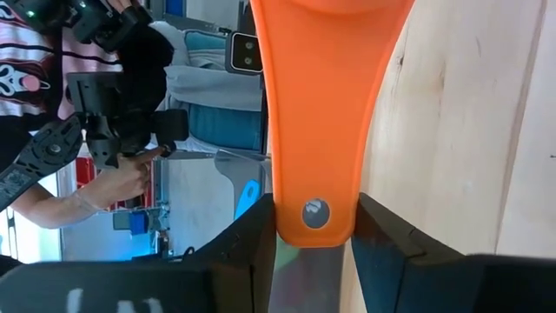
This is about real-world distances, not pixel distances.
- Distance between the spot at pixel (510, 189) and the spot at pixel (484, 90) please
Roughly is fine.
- 6 cm.
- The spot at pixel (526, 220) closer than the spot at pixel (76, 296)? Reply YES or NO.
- NO.
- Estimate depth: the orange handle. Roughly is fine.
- 10 cm.
